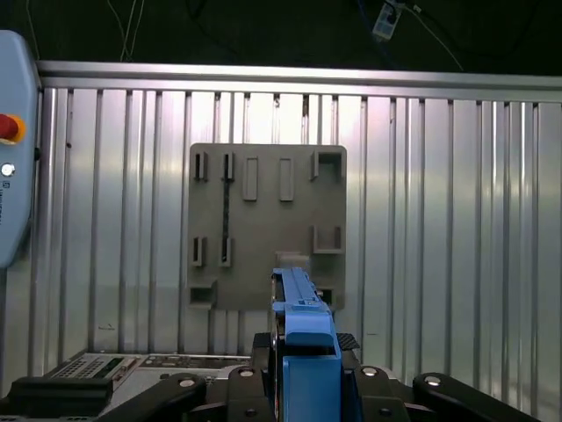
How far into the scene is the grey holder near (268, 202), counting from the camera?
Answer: 45.8 cm
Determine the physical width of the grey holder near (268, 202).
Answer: 20.2 cm
